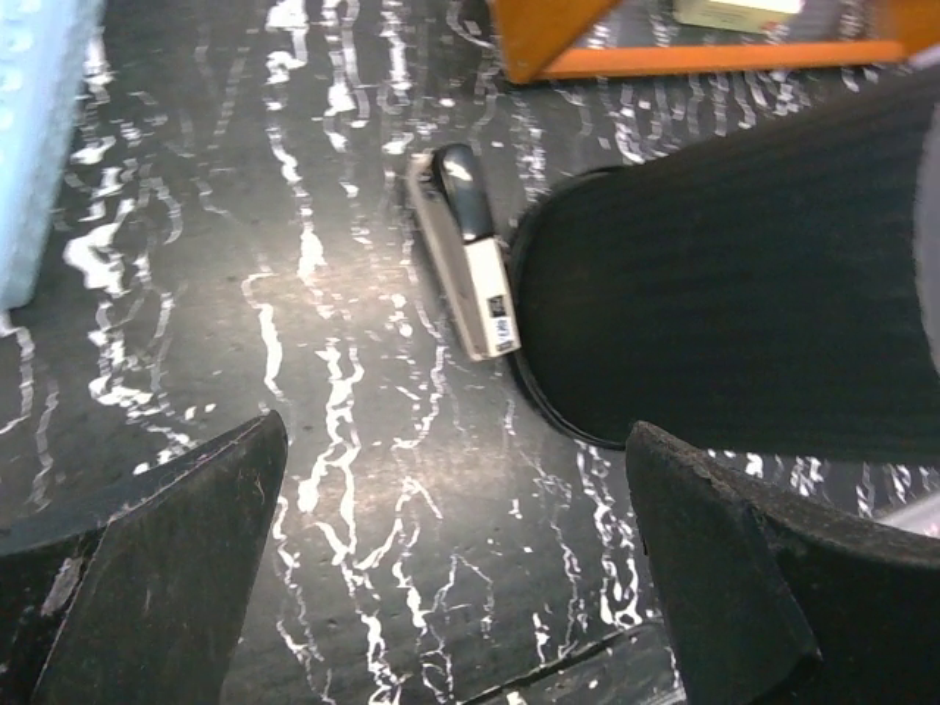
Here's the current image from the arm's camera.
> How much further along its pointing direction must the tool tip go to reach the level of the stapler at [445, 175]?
roughly 241mm
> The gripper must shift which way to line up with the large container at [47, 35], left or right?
left
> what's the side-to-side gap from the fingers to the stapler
left by 9mm
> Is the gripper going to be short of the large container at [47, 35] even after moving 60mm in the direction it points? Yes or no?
yes
